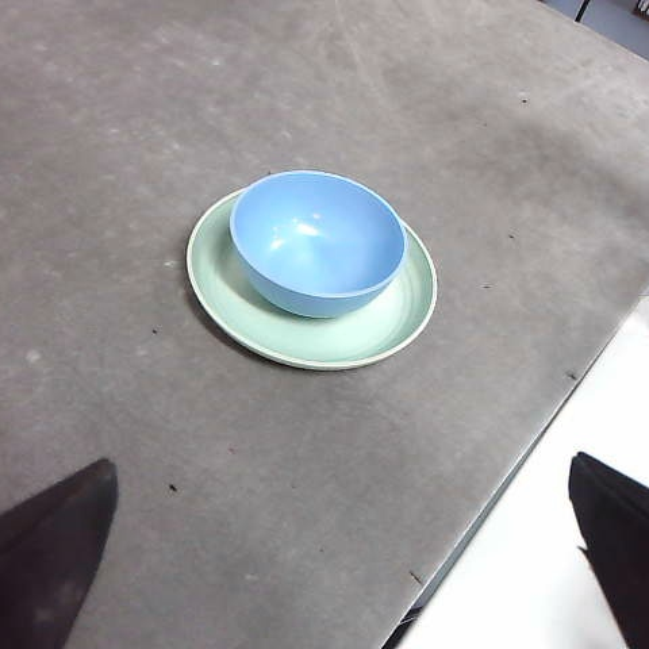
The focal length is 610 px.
What's the lateral misalignment of the green plate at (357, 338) relative to the jaws? Use inches. Return JSON. Use signs: + is right. Answer: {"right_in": 0.3}
Estimate the distance from the fingertips to the blue bowl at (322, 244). Use inches. Return JSON. Answer: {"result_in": 16.4}
How far ahead, along the approach direction, is the green plate from the gripper fingers? Use inches. Return JSON. Answer: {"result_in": 13.2}
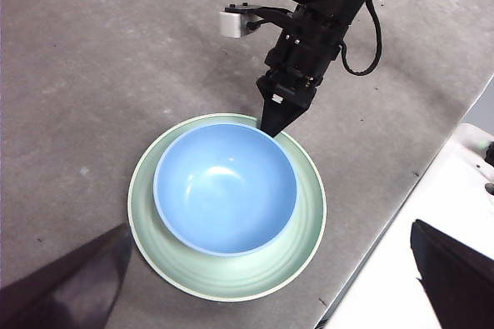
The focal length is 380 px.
What's the lateral misalignment of the blue bowl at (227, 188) relative to the jaws? Use inches. Return JSON. Use signs: + is right. Answer: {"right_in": -2.1}
Estimate the distance from the fingertips to the green plate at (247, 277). Use inches. Return JSON. Answer: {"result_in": 10.5}
How far ahead, along the approach direction, is the blue bowl from the gripper fingers? Use inches. Return JSON. Answer: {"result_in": 11.1}
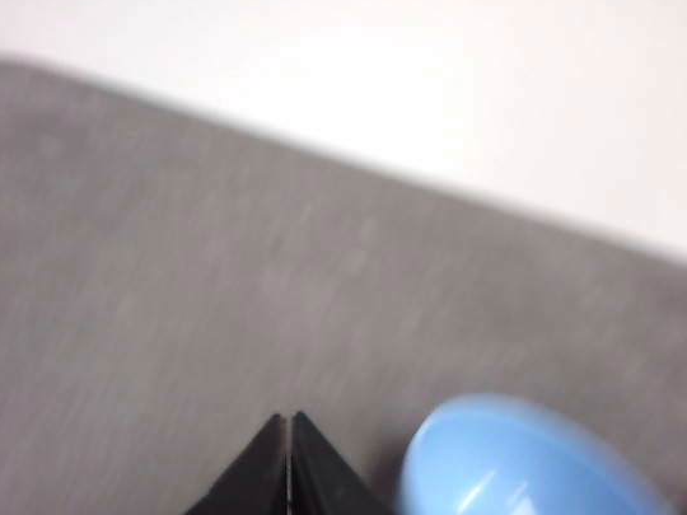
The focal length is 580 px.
What's the lateral misalignment of the blue bowl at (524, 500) relative to the jaws? Use inches. Return JSON. Count right as positive. Answer: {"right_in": 5.0}
How far ahead, along the approach direction, is the blue bowl from the gripper fingers? Use inches. Return JSON. Answer: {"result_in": 5.9}
